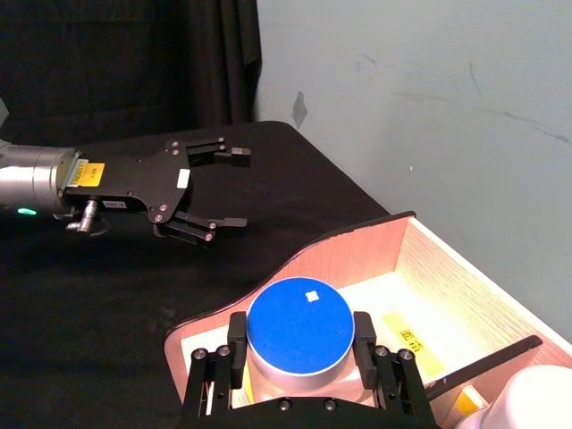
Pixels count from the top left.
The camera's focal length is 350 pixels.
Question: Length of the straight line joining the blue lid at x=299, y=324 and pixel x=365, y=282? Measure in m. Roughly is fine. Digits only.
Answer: 0.14

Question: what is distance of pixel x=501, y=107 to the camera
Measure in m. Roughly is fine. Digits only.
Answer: 0.32

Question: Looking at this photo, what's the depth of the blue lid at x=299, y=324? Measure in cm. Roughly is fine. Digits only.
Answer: 15

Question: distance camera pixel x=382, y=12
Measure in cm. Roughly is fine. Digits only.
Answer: 44

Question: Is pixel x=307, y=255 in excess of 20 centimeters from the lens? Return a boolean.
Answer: true

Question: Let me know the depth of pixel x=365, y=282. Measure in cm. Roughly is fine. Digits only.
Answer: 28

